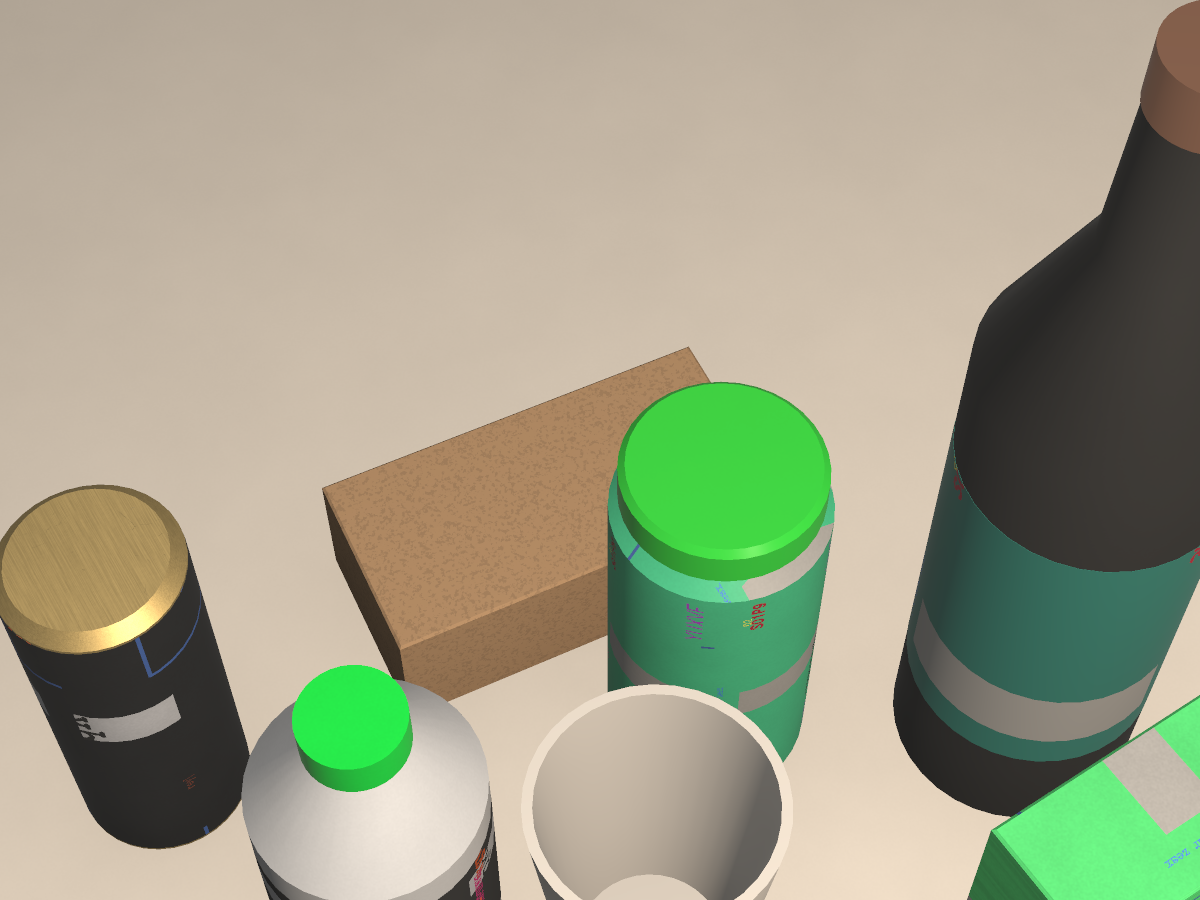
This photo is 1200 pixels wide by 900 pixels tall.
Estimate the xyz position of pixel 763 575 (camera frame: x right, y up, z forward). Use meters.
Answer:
(0.044, -0.034, 0.584)

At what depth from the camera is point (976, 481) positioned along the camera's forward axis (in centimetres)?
57.0

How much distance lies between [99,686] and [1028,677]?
0.845ft

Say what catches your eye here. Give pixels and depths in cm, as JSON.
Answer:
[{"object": "can", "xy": [124, 662], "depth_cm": 58.4}, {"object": "bottle", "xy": [371, 795], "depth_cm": 56.4}]

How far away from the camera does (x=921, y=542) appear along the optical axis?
0.746 meters

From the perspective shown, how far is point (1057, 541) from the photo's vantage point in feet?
1.832

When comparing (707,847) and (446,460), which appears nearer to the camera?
(707,847)

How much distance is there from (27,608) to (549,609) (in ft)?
0.585

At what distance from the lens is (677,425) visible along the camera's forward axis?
1.953ft

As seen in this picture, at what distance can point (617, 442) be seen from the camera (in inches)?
28.08

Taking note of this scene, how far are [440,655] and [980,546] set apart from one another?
0.611 feet

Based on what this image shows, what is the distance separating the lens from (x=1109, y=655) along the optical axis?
603mm

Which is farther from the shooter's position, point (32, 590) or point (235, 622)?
point (235, 622)

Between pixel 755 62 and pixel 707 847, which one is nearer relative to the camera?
pixel 707 847

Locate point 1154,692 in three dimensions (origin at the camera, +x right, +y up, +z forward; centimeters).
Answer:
(18.1, -7.9, 71.3)

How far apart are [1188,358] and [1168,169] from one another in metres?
0.058

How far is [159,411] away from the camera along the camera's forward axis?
77.7cm

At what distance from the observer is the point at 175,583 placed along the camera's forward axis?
58.5cm
